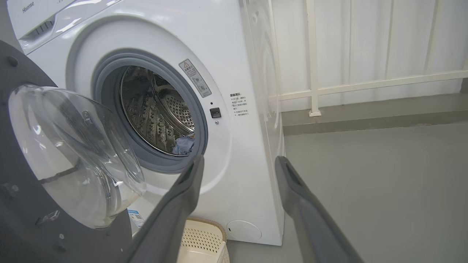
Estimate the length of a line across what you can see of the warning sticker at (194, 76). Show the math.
Real span: about 8.2 cm
Opposite edges: (183, 61), (208, 95)
Span in pixels = sqrt((208 - 183)^2 + (95 - 61)^2) = 42 px
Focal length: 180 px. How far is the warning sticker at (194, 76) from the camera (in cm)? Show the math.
Distance from the camera = focal length * real span / span in pixels = 180 * 8.2 / 42 = 35.1 cm
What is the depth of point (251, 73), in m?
0.322
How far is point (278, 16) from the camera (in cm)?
93.2
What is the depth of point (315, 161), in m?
0.851
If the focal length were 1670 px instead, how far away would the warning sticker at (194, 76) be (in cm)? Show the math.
Distance from the camera = focal length * real span / span in pixels = 1670 * 8.2 / 42 = 326.0 cm
